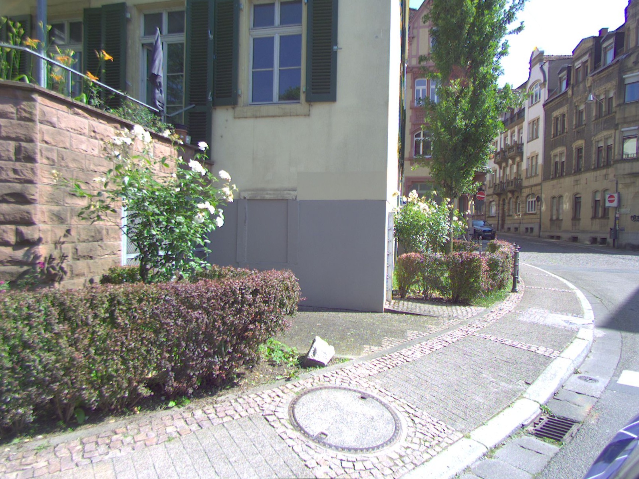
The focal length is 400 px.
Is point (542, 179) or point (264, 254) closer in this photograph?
point (264, 254)

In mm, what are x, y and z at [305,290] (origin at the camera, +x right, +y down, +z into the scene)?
(-237, 808, 6499)

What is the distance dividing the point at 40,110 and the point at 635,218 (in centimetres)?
3096

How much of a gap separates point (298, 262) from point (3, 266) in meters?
3.90

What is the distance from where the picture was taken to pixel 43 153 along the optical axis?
3650 millimetres

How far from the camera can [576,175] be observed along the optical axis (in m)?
31.2

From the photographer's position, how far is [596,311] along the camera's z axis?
7.32 m

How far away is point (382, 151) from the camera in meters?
6.21

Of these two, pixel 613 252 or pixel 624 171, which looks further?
pixel 624 171

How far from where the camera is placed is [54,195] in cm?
373

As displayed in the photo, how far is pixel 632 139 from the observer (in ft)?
93.9

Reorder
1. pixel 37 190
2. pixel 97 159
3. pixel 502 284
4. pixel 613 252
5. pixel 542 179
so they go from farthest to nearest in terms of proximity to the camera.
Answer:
1. pixel 542 179
2. pixel 613 252
3. pixel 502 284
4. pixel 97 159
5. pixel 37 190

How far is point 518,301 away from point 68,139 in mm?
7421

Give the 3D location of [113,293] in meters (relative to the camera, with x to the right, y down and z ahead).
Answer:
(-2.36, 0.60, 4.50)

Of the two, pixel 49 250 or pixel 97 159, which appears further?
pixel 97 159

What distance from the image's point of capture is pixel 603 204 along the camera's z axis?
2803cm

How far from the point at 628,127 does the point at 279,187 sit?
2772 cm

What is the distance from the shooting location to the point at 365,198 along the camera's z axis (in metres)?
6.26

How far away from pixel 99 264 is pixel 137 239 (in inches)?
59.7

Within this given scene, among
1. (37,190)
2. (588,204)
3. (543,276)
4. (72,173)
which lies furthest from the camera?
(588,204)

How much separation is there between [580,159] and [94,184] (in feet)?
117

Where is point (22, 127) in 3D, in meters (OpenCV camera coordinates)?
(-2.68, -0.97, 3.52)

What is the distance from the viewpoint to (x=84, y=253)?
4073 millimetres
